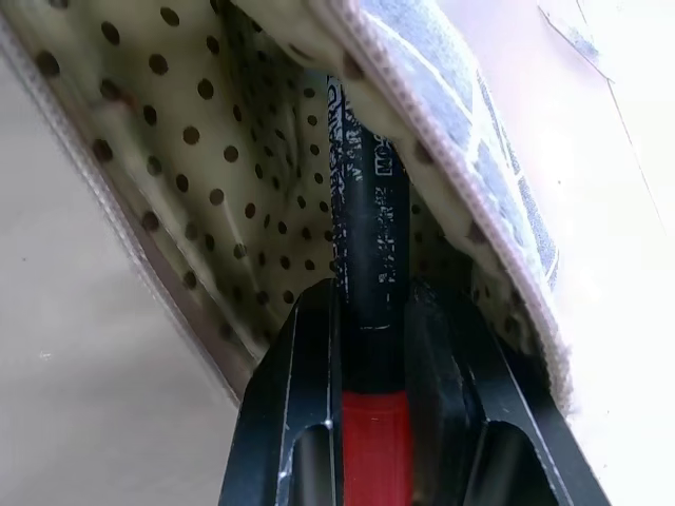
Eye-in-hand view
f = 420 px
Please verify whether the lens is less than 4cm from the marker near (371,254). Answer yes or no. Answer: No.
Which is nearer in depth, point (135,408) or point (519,402)? Answer: point (519,402)
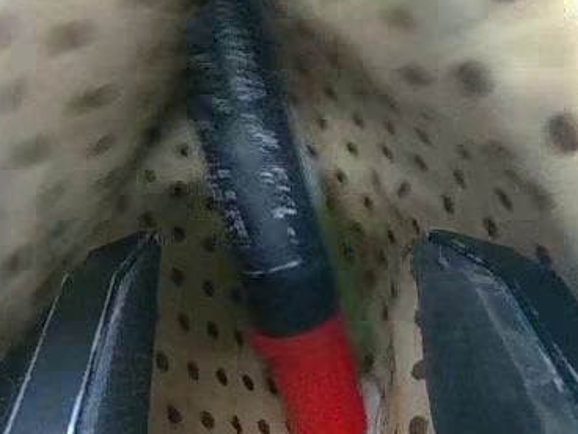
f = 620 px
Please verify whether the lens is less than 5cm from the red-capped marker near (261,219). Answer yes or no. Answer: No.
Which is nearer in depth, point (36,346) or point (292,244)? Answer: point (36,346)
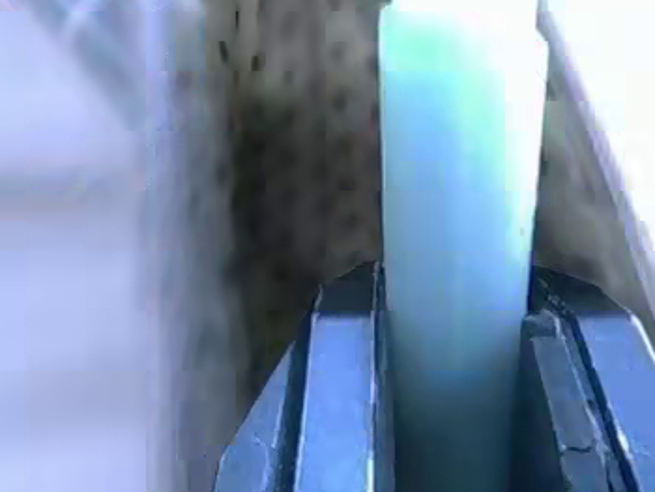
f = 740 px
Please verify whether the lens is less than 3.3cm from the pale green marker near (457,240). Answer yes or no. Answer: No.
